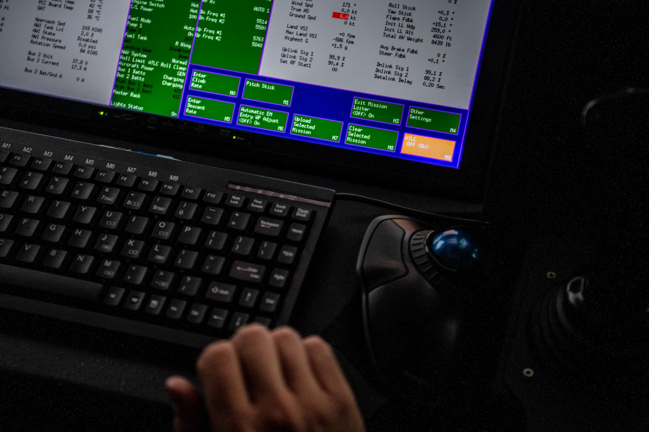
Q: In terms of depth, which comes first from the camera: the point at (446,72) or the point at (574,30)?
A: the point at (574,30)
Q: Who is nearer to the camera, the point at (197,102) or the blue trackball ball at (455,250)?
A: the blue trackball ball at (455,250)
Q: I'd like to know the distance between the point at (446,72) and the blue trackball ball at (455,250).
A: about 9.5 in
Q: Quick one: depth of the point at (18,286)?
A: about 23.6 in
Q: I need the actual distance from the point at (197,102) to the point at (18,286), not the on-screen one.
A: about 11.6 in
